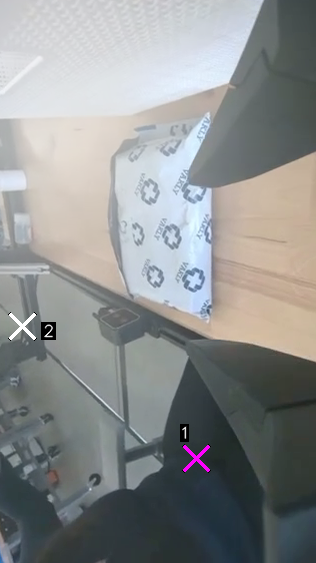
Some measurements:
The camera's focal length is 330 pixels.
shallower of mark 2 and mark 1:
mark 1
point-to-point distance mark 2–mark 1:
58 cm
